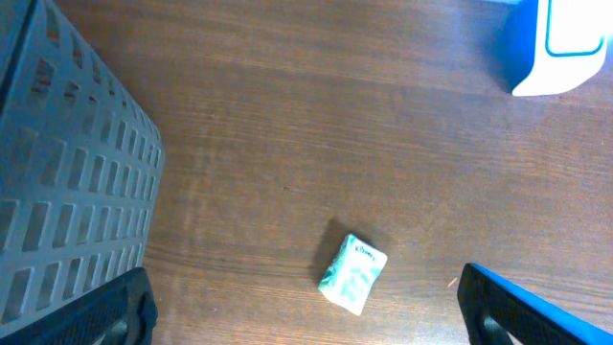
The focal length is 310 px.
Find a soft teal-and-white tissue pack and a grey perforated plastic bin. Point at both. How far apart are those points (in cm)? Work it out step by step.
Soft teal-and-white tissue pack: at (354, 269), depth ≈ 35.6 cm
Grey perforated plastic bin: at (81, 149), depth ≈ 21.3 cm
Offset in the image plane ≈ 24.5 cm
Depth offset = 35.6 - 21.3 = 14.3 cm
Distance = √(offset in the image plane² + depth offset²) = √(24.5² + 14.3²) = 28.4 cm
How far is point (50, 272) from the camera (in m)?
0.199
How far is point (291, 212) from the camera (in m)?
0.394
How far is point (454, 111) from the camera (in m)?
0.425
